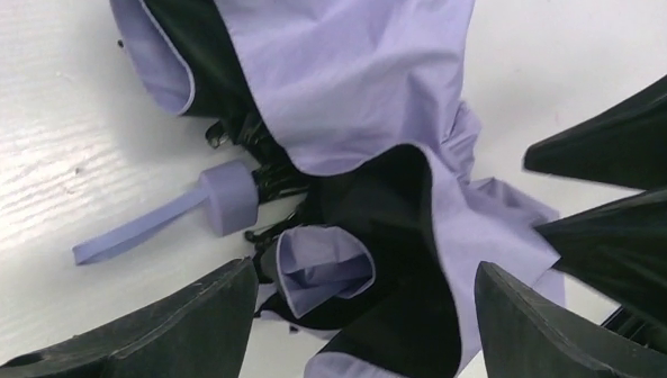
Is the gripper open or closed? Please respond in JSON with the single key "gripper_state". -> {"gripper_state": "open"}
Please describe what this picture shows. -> The picture shows a lavender and black fabric-like item with folded panels and a small block-shaped piece with a strip attached, lying on a pale surface, with dark gripper fingers at the edges of the view.
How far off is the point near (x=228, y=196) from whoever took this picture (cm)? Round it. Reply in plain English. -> I'd say 26 centimeters.
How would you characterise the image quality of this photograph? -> The image is brightly lit but somewhat soft, with limited fine detail.
